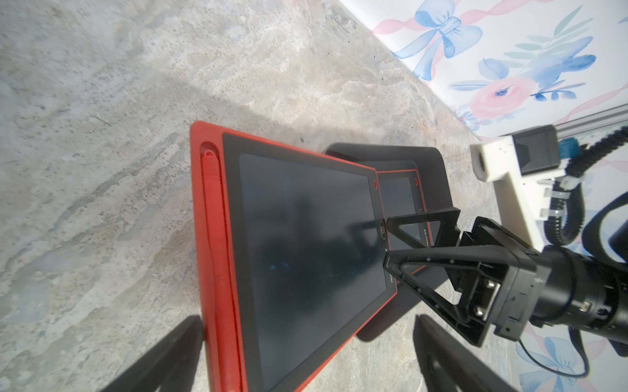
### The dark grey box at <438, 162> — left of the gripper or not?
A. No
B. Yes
A

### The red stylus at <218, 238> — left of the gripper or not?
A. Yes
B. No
A

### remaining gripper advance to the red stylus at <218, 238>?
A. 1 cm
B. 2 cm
A

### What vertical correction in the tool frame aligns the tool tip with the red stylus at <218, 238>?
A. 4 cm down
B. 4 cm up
B

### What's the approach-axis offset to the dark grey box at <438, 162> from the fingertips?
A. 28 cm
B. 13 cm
A

